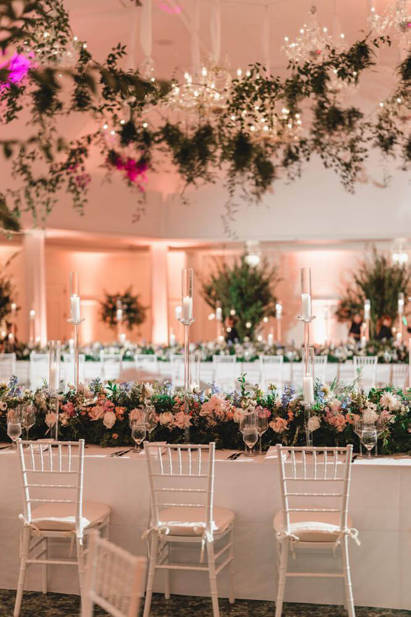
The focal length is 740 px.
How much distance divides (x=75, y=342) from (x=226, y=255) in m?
11.0

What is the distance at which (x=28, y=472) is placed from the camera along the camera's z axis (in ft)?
12.7

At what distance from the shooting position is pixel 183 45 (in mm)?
10664

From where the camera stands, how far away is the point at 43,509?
4160mm

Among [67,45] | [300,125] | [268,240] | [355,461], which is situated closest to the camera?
[355,461]

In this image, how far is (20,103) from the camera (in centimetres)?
922

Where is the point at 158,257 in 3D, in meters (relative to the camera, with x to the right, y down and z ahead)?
(-0.94, -1.02, 14.80)

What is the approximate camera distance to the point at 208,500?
12.5 ft

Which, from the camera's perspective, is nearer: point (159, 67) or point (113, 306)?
point (159, 67)

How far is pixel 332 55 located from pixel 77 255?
9.33 metres

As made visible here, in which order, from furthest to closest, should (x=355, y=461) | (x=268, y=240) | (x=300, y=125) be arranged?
(x=268, y=240)
(x=300, y=125)
(x=355, y=461)

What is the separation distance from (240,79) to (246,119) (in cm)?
64

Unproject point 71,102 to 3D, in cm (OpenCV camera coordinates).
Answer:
(-182, -282, 1009)

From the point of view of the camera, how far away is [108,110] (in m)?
8.73

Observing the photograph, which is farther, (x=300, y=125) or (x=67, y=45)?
(x=300, y=125)

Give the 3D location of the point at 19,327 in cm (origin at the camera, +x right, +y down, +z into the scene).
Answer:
(-373, 39, 1484)

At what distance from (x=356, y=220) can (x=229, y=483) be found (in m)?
10.0

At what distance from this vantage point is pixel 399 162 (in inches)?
474

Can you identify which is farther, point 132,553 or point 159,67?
point 159,67

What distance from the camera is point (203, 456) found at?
4.50 m

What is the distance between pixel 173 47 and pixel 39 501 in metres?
8.25

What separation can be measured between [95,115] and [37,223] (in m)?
2.38

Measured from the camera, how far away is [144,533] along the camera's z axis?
3.83m
